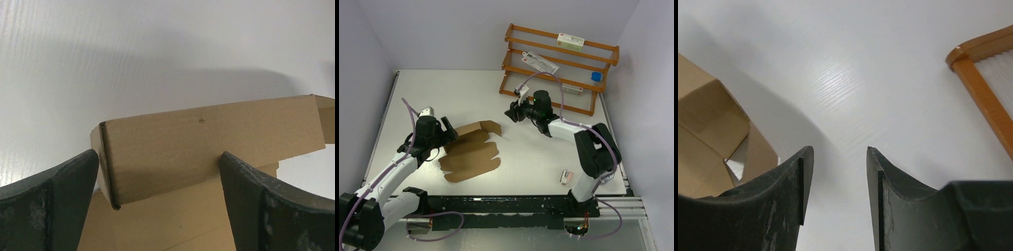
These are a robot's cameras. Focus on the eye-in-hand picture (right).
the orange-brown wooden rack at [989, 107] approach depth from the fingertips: 9.2 cm
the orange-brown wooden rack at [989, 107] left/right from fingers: Right: 15.9 cm
